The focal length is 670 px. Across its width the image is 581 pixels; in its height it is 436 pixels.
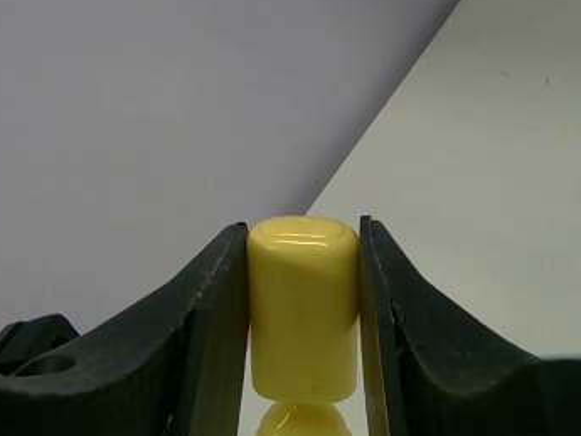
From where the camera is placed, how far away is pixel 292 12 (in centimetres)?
65.7

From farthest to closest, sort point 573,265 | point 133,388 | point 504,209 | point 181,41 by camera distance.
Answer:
1. point 181,41
2. point 504,209
3. point 573,265
4. point 133,388

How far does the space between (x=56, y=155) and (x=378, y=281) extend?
1.692 feet

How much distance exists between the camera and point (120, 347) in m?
0.09

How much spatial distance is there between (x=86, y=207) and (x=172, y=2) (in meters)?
0.20

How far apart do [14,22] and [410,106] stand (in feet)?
1.31

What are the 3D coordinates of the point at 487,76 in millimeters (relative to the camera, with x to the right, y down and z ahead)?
(204, -146, 668)

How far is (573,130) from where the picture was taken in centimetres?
56.1

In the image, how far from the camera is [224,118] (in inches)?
25.61

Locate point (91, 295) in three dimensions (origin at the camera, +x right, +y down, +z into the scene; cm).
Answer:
(-18.1, 6.9, 62.7)

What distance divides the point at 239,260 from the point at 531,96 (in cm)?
55.7

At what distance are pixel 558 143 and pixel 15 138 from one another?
457 millimetres

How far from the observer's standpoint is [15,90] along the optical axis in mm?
541

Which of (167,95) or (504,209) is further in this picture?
(167,95)

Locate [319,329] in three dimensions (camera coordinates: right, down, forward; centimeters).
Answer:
(0.6, 2.3, 14.4)

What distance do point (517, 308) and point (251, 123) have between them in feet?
1.03

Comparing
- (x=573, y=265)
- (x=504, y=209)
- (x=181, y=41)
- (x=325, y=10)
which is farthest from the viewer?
(x=325, y=10)

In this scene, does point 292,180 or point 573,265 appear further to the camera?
point 292,180

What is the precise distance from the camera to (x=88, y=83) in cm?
57.0

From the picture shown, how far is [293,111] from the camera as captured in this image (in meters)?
0.69

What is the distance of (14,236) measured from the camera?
57.5 centimetres

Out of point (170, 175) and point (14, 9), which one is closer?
point (14, 9)

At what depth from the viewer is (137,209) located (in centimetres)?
62.9
